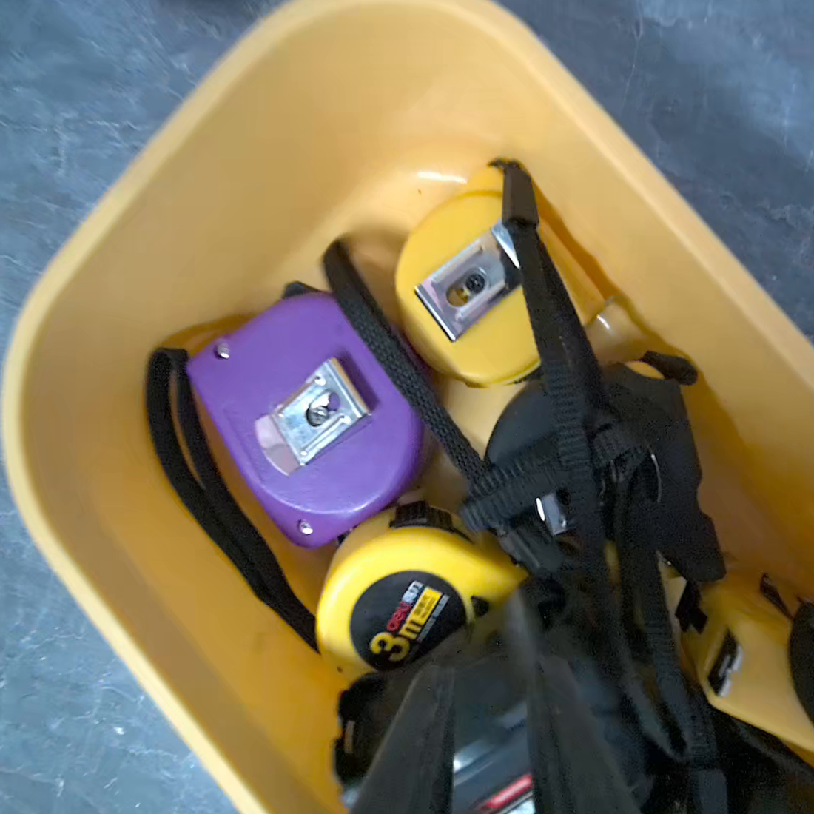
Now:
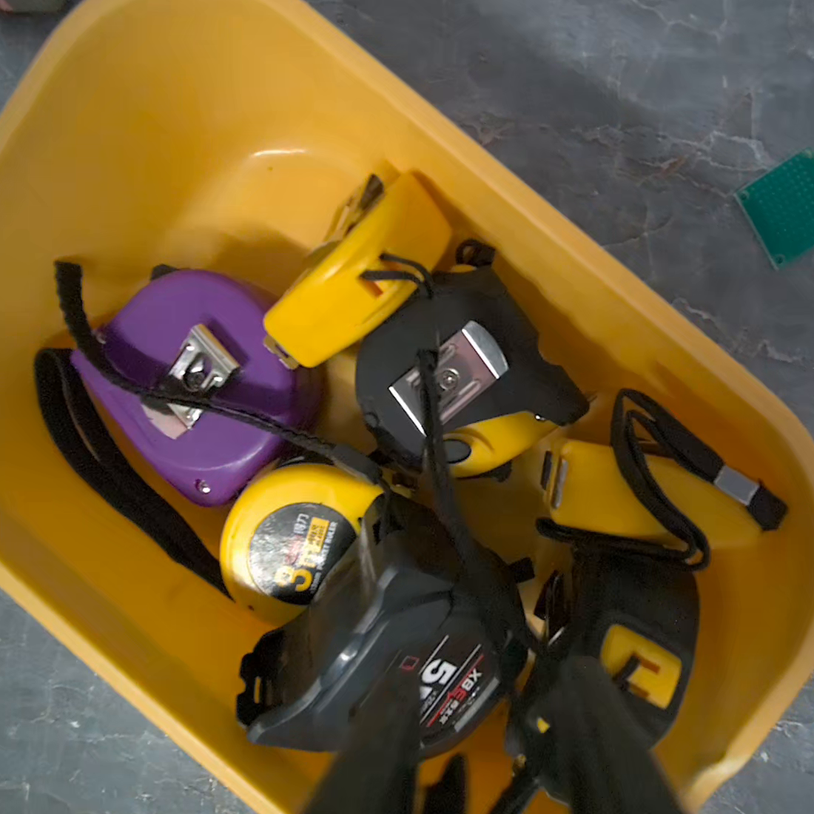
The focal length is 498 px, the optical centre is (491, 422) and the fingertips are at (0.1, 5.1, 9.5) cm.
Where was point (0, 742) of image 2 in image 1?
[41, 732]
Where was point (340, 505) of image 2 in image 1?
[457, 579]
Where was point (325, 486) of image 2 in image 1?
[443, 557]
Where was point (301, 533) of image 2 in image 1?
[409, 602]
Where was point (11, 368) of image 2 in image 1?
[126, 363]
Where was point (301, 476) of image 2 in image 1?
[419, 542]
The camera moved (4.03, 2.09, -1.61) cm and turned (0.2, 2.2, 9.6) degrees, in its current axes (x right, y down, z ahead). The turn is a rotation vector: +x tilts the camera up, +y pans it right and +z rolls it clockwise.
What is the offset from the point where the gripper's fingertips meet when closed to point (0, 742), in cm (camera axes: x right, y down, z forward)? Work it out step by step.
Same point in image 1: (41, 732)
Lens distortion: small
Without the rotation = (41, 732) rotated by (-0.2, -2.2, -9.6) degrees = (65, 820)
Disparity in y = 820 - 742 = 78 px
Pixels from centre = 820 - 422 = 398 px
Depth = (focal length * move down - pixels from centre * move ahead) / disparity = (498 * 2.09 - 398 * (-1.61)) / 78 = (1040.82 - (-640.78)) / 78 = 1681.6 / 78 = 21.6 cm
Right of the camera: about -21.3 cm
Down from the camera: about 13.0 cm
From the fingertips = (right, down, depth) - fingertips = (-21.3, 13.0, 21.6) - (0.1, 5.1, 9.5) = (-21.4, 7.9, 12.1) cm
Between the fingers? no
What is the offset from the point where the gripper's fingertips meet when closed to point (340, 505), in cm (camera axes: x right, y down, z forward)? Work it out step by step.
Same point in image 1: (457, 579)
Lens distortion: small
Without the rotation = (457, 579) rotated by (-0.2, -2.2, -9.6) degrees = (465, 586)
Disparity in x = 465 - 340 = 125 px
Pixels from centre = 465 - 491 = -26 px
Depth = (focal length * move right - pixels from centre * move ahead) / disparity = (498 * 4.03 - (-26) * (-1.61)) / 125 = (2006.94 - 41.86) / 125 = 1965.08 / 125 = 15.7 cm
Right of the camera: about -4.8 cm
Down from the camera: about 2.4 cm
From the fingertips = (right, down, depth) - fingertips = (-4.8, 2.4, 15.7) - (0.1, 5.1, 9.5) = (-4.9, -2.7, 6.2) cm
Between the fingers? no
